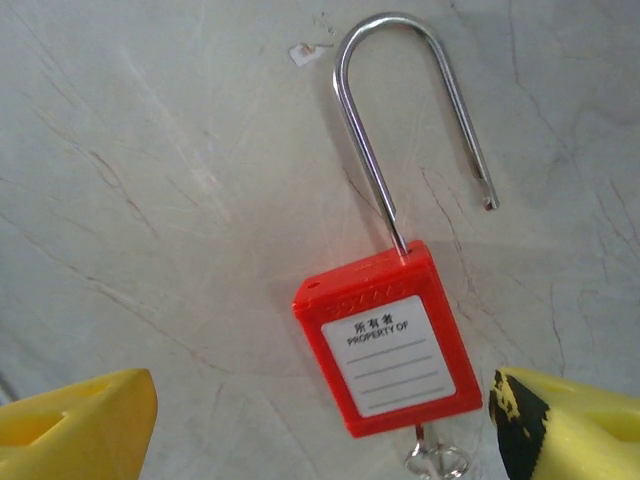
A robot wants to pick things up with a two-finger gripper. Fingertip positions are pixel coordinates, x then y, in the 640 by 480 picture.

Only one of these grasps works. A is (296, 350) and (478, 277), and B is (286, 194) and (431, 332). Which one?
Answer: A

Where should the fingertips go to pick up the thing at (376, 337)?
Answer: [[294, 355], [489, 295]]

